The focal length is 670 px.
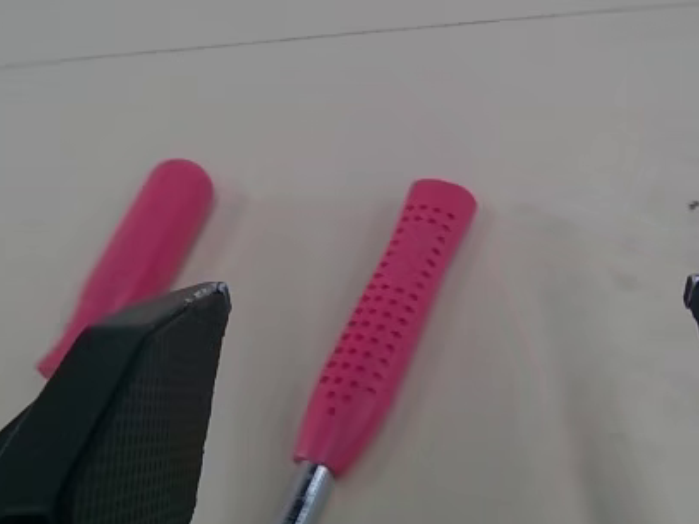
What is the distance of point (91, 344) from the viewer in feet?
0.239

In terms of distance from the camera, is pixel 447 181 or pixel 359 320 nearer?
pixel 359 320

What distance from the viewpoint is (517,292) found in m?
0.206

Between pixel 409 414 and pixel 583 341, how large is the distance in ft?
0.180

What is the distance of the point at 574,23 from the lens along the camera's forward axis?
29.3 centimetres

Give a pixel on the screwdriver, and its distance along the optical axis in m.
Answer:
[134,260], 0.217 m

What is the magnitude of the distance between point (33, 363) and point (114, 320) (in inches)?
6.01

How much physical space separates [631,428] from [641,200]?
0.282 ft

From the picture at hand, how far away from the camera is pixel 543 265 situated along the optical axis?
0.692ft

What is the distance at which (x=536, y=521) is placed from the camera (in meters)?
0.161

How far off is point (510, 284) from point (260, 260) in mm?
82

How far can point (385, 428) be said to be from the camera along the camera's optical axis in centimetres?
18.3

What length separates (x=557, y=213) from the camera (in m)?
0.224

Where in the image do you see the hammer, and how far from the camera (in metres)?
(382, 327), 0.190 metres

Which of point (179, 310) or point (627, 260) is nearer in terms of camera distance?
point (179, 310)

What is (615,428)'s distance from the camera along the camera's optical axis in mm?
173

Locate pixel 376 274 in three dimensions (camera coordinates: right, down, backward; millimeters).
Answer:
(8, 3, -200)

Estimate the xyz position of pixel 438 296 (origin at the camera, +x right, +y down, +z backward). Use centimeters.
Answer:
(2.8, 1.0, -20.9)

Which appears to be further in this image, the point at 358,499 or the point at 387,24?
the point at 387,24
